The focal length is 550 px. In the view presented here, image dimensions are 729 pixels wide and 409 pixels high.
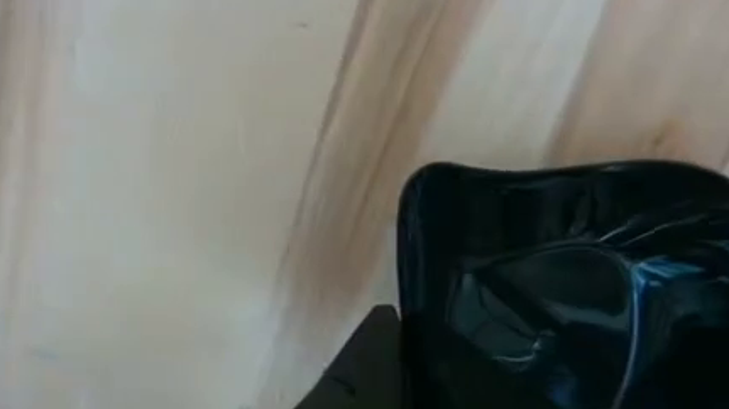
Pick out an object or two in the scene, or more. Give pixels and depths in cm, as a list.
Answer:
- rounded plate (594, 318): 11.2 cm

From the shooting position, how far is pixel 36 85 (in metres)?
0.09

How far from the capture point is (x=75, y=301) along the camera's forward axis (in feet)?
0.34

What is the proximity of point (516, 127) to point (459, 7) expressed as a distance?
2.5 cm

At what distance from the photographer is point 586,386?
0.370ft

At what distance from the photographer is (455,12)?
9.7 centimetres

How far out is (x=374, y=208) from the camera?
10.7cm

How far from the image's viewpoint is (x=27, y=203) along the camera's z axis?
97 mm

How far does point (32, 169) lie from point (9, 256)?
0.02m

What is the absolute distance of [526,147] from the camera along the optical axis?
0.11 metres

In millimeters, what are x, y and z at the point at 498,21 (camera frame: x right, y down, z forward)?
(24, -32, 99)

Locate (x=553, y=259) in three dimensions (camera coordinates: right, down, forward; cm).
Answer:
(3.8, 1.1, 11.0)

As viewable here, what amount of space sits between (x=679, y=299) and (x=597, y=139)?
3.8 cm

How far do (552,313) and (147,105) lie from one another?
87mm

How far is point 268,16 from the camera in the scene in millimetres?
93

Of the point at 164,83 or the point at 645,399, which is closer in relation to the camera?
the point at 164,83
